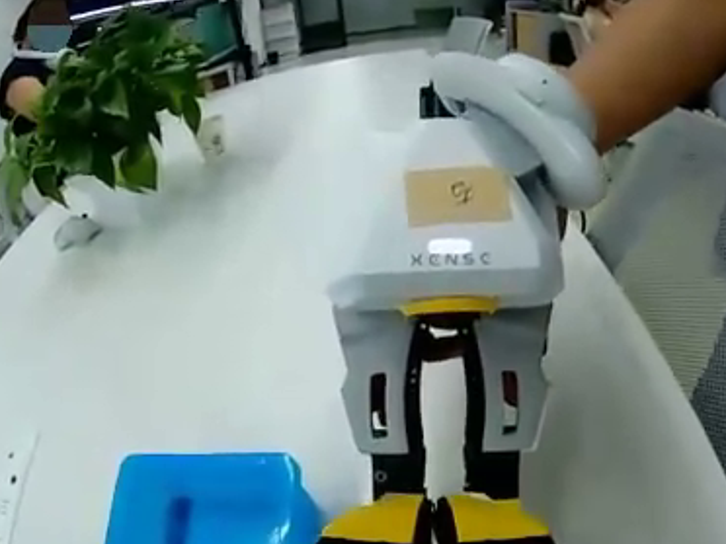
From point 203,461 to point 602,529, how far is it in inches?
8.86

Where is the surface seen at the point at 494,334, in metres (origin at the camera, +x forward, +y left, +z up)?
(0.151, -0.050, -0.024)

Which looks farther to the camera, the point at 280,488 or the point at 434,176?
the point at 280,488

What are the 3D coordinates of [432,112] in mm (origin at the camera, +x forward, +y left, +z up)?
(139, -23, 58)

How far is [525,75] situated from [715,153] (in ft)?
0.938

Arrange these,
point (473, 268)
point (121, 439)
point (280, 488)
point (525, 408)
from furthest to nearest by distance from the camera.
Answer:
1. point (121, 439)
2. point (280, 488)
3. point (525, 408)
4. point (473, 268)

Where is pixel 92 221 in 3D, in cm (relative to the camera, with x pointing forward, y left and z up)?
(61.1, 48.1, 9.9)

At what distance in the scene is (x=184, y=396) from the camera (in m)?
0.305

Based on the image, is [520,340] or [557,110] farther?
[520,340]

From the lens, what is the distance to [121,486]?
0.190m

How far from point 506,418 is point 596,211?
30.0 cm

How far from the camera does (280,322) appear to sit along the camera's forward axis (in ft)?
1.161

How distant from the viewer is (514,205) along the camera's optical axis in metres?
0.095

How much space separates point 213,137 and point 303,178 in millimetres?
251

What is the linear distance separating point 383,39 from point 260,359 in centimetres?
685.1

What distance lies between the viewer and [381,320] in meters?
0.159

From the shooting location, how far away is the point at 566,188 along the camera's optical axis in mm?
101

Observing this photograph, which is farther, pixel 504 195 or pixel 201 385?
pixel 201 385

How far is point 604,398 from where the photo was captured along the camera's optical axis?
230mm

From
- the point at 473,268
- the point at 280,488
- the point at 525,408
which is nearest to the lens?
the point at 473,268

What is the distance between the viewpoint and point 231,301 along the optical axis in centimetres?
39.2

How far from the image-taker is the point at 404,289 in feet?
0.322

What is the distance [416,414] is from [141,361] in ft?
0.992
